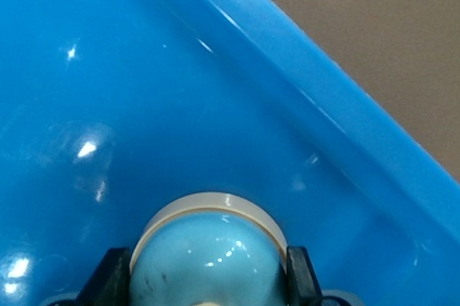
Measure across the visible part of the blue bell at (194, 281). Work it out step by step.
Physical size ≈ 5.2 cm
Endpoints: (130, 281), (286, 281)
Apparent size = 286 - 130 = 156 px
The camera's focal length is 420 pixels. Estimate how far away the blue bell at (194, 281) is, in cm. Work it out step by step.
Distance = focal length * physical size / apparent size = 420 * 5.2 / 156 = 14.0 cm
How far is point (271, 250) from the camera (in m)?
0.141
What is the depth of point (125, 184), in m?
0.165
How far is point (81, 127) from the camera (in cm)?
16.1
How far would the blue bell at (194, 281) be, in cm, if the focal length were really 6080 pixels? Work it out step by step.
Distance = focal length * physical size / apparent size = 6080 * 5.2 / 156 = 202.7 cm
